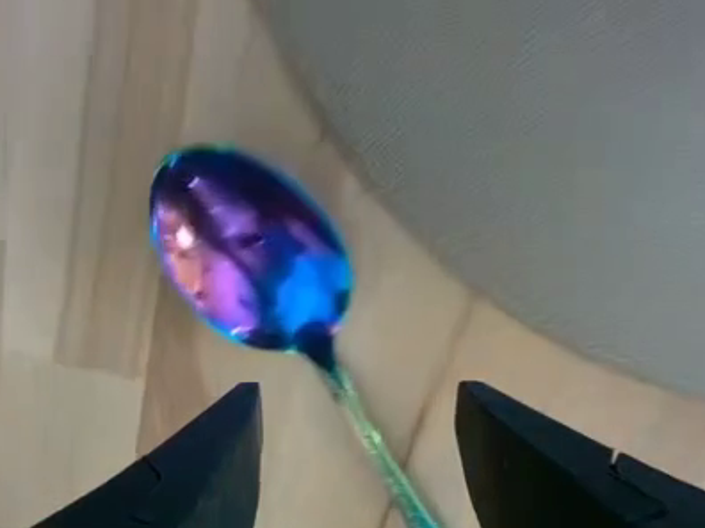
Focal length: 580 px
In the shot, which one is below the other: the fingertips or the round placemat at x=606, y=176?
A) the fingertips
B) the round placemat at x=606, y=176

A

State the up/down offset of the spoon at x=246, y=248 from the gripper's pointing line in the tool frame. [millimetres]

Up 18 mm.

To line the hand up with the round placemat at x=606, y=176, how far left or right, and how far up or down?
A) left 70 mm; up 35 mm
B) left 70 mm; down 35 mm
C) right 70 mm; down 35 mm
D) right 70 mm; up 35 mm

D

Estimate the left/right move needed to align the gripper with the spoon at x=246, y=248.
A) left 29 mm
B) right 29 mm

A

